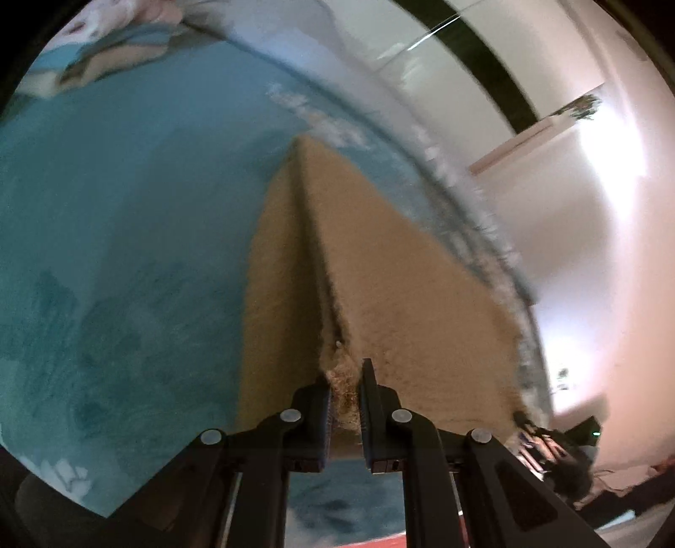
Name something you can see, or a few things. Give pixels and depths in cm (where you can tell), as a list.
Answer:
- fuzzy tan garment [380,270]
- teal cover [127,236]: 10.8 cm

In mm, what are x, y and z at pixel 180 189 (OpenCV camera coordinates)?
(-112, -74, 144)

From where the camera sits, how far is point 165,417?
91mm

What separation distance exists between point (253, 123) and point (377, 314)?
249 mm

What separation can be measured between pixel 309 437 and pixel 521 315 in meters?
0.90

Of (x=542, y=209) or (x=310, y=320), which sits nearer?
(x=310, y=320)

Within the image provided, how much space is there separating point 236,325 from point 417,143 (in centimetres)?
61.4

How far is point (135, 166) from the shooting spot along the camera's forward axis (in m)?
0.12

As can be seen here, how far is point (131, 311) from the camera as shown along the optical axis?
9.8cm

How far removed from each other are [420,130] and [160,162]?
719 millimetres

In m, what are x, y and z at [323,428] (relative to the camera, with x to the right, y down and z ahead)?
(-0.006, 0.040, 0.072)

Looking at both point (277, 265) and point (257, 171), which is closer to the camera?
point (277, 265)

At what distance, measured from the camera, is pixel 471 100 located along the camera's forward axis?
1.25m

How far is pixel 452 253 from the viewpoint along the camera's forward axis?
1.445 feet

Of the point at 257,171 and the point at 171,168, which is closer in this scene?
the point at 171,168

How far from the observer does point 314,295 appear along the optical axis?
150mm

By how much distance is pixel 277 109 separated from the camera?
285 mm

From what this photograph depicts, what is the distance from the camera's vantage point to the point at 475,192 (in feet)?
2.61
